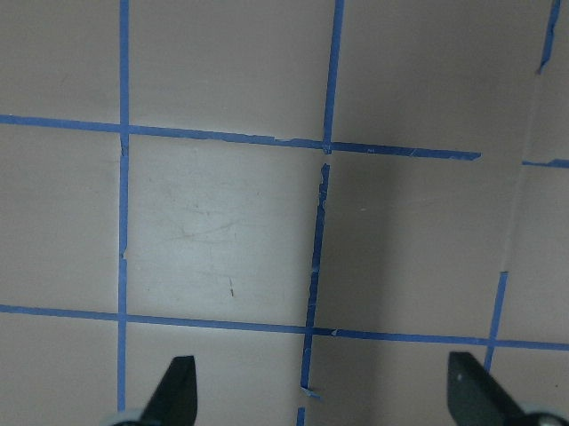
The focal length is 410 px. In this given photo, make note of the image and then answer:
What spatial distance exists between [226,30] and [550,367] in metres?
0.598

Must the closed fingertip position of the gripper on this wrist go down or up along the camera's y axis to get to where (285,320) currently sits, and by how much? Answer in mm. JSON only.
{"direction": "down", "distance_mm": 80}

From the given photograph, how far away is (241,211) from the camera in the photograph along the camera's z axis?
506 millimetres

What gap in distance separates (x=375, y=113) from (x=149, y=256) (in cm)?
32.7

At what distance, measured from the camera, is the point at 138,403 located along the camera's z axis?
55.4cm

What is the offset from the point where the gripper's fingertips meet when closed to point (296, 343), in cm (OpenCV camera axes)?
(0.0, 11.1, 37.9)

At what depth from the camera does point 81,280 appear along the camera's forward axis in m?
0.520

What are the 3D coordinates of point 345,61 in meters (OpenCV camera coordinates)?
(0.067, -0.176, 0.474)

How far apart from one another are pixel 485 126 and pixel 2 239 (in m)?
0.605

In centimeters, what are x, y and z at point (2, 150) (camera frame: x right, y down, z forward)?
(-33.9, -7.7, 48.9)

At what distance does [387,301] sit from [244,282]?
0.604ft

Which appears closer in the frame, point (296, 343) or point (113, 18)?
point (113, 18)

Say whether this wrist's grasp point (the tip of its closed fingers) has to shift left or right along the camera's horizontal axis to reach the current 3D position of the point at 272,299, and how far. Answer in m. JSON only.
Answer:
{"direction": "left", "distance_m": 0.031}

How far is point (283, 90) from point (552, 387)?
0.532 metres

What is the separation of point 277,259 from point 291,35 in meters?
0.266

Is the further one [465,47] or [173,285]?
[173,285]

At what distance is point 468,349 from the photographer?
544mm

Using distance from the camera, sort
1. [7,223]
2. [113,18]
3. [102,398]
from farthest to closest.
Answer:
[102,398] > [7,223] > [113,18]

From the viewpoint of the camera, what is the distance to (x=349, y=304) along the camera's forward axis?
53.0cm

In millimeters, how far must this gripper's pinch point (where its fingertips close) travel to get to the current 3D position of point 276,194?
353

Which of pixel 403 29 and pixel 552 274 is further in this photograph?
pixel 552 274

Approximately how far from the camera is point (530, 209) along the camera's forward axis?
0.509m

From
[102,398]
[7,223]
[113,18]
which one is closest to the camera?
[113,18]

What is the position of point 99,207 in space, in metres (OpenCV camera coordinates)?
(-0.229, -0.009, 0.503)

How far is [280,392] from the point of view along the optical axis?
55.3 centimetres

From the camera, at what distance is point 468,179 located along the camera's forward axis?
0.501 metres

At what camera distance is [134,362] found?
543 mm
